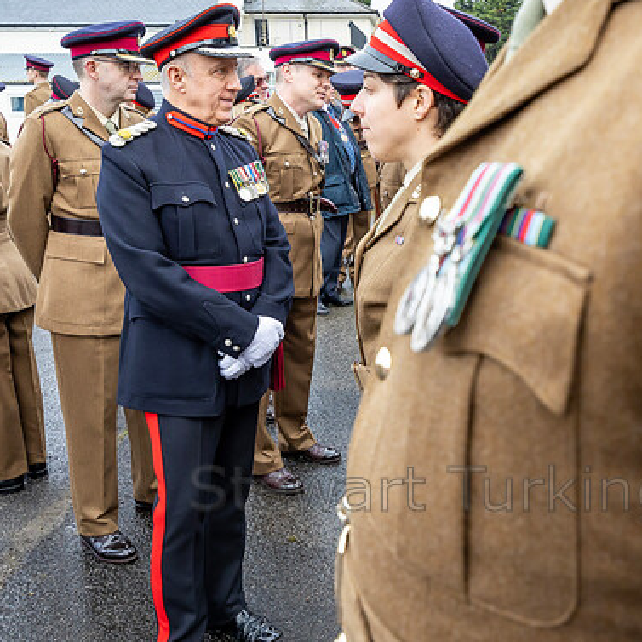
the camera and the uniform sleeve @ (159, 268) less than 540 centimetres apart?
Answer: yes
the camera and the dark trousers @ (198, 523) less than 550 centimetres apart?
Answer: yes
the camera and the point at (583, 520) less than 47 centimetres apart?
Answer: no
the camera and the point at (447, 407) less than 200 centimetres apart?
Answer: yes
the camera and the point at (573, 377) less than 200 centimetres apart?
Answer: yes
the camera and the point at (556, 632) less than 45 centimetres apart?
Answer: no
